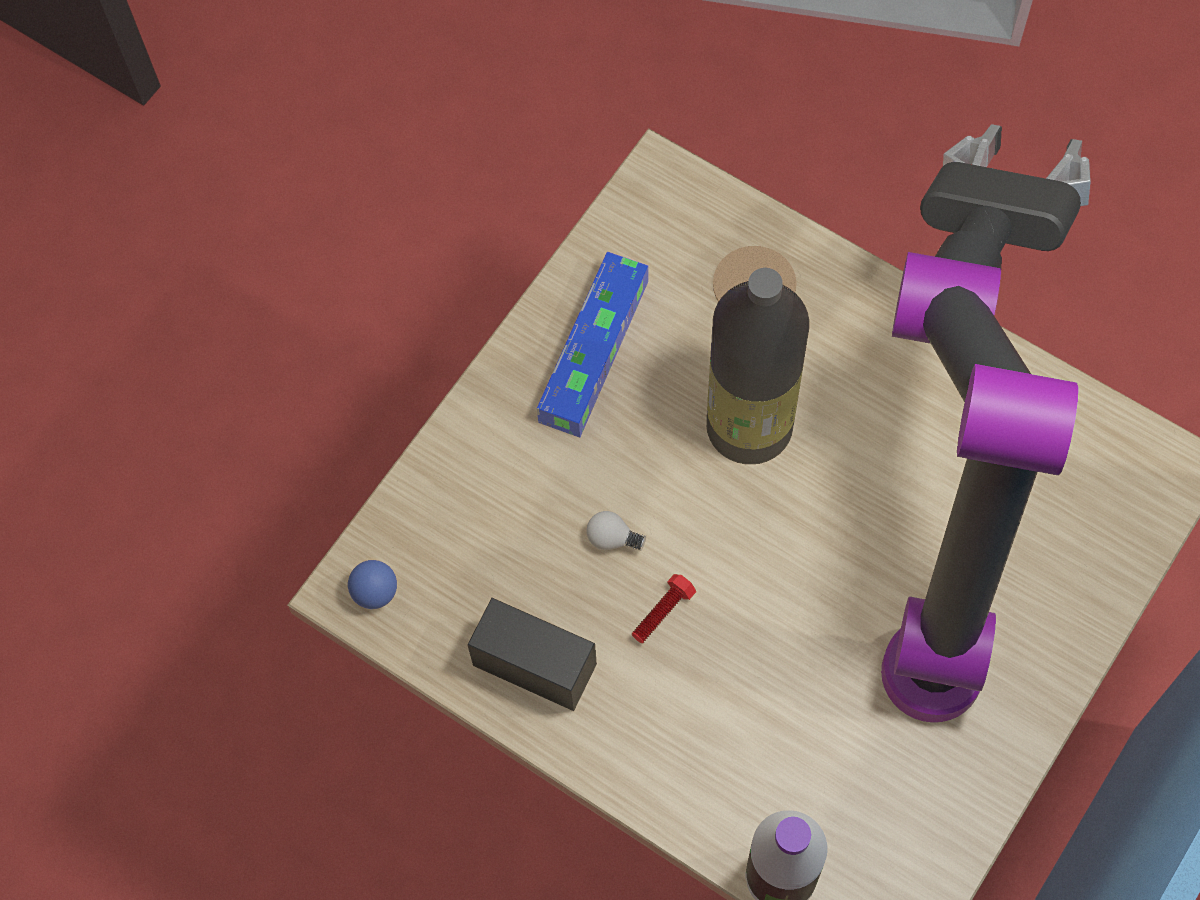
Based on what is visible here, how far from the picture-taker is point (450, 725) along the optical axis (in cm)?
288.3

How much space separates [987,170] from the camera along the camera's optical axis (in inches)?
74.19

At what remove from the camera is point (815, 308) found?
84.43 inches

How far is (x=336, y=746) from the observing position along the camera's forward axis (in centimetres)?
287.5

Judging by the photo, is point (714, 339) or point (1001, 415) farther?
point (714, 339)

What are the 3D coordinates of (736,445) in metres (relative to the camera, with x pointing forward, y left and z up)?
(2.041, -0.134, 0.004)

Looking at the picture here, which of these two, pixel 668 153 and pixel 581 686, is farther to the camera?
pixel 668 153

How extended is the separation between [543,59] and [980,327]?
174.8 centimetres

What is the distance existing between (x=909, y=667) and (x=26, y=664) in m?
1.521

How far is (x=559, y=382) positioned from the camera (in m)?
2.077

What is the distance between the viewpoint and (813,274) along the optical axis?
7.086 feet

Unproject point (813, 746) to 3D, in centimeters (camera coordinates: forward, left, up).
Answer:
(196.6, -20.2, -28.1)

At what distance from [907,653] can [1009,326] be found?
1.329 m

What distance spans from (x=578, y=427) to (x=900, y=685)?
408 mm

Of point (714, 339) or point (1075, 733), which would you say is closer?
point (714, 339)

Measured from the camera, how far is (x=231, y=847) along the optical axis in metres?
2.824

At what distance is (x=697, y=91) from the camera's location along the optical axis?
3271 millimetres
